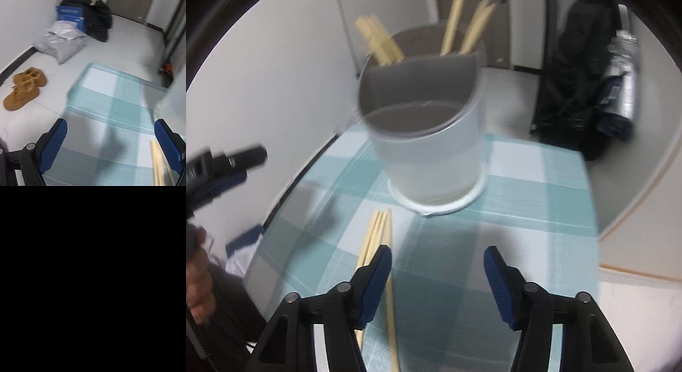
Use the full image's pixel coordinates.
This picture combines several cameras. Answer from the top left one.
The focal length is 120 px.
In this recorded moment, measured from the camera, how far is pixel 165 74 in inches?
39.04

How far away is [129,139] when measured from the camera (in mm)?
221

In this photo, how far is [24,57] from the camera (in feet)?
2.96

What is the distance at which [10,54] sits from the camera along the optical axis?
0.76 metres

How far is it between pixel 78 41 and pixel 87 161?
1.02 meters

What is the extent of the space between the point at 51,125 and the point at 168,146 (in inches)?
26.02

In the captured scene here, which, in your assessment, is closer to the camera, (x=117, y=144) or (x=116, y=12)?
(x=117, y=144)

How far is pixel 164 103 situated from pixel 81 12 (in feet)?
3.57

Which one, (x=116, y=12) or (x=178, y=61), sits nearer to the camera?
(x=178, y=61)

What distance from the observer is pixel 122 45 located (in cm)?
129.0

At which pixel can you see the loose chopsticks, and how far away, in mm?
(159, 173), 175 mm

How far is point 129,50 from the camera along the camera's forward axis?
4.083ft

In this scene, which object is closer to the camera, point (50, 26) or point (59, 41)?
point (59, 41)

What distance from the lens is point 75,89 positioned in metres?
0.28

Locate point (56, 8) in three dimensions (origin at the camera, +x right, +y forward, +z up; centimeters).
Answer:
(-37.7, 95.9, 79.4)

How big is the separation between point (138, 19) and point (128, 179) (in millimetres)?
2516

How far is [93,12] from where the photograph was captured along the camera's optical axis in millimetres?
991

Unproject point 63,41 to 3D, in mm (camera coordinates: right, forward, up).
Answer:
(-256, 950, 421)
